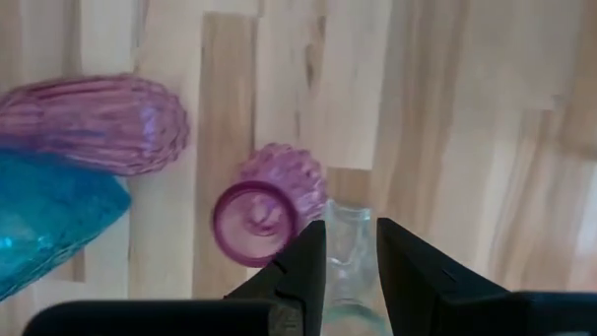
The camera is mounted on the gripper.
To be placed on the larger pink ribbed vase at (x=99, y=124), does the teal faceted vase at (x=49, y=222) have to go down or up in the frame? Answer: up
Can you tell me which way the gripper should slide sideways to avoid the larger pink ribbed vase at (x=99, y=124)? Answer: right
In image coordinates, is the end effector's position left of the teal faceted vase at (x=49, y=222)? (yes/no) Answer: no
